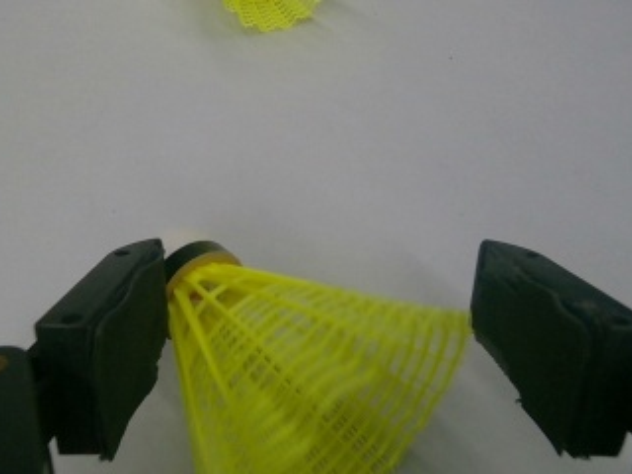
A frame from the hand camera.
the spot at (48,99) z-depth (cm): 16
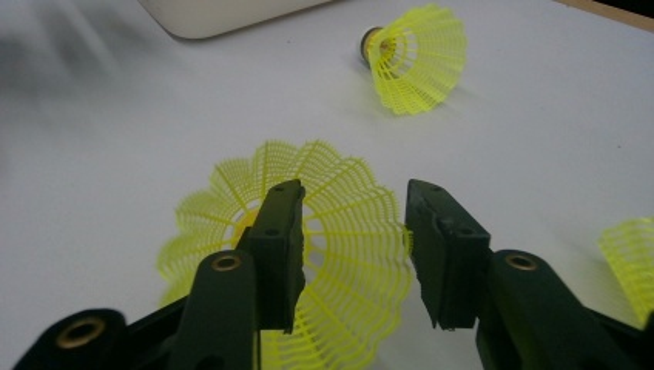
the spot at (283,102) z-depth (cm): 23
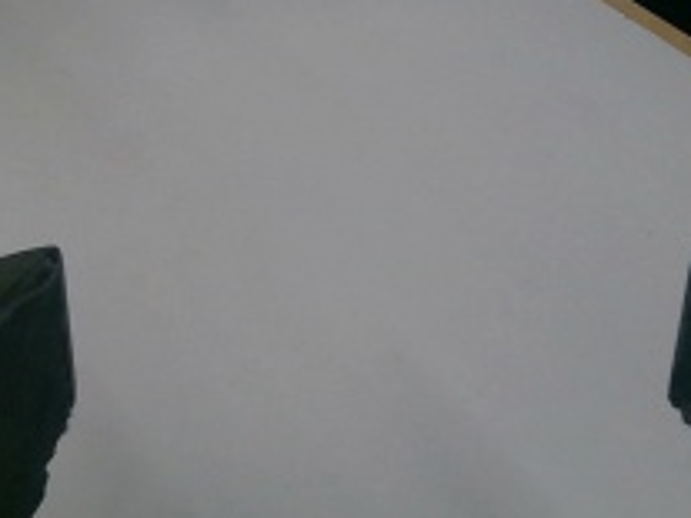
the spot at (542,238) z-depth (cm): 25
